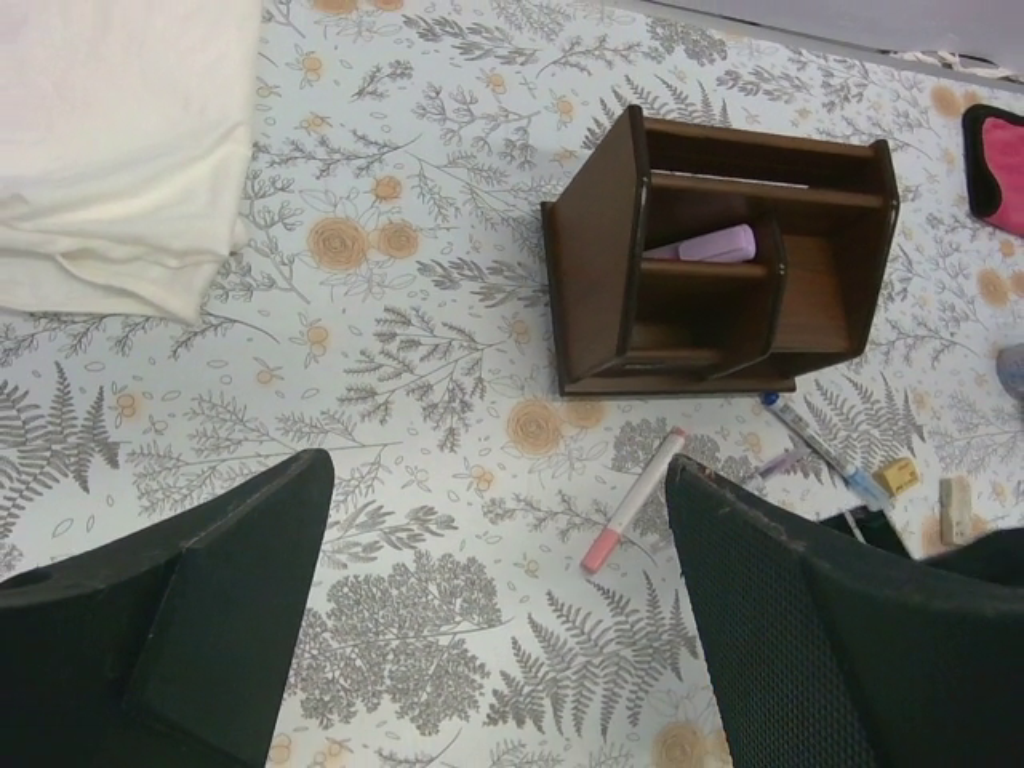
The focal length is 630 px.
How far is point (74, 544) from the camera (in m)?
0.344
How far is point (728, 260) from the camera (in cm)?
39.3
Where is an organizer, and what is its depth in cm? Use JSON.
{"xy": [645, 327], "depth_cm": 45.9}
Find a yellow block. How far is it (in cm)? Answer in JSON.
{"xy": [898, 476], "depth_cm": 50.3}
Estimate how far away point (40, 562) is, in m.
0.338
